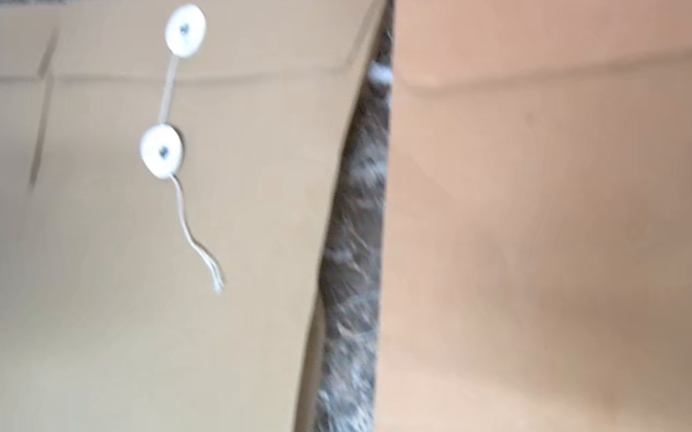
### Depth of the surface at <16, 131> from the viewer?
34.2 centimeters

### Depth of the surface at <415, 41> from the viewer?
18.4 centimeters

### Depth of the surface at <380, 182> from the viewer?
18.9 centimeters

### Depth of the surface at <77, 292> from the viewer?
28.5 centimeters

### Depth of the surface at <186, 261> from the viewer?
23.9 centimeters

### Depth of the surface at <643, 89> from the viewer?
13.8 centimeters

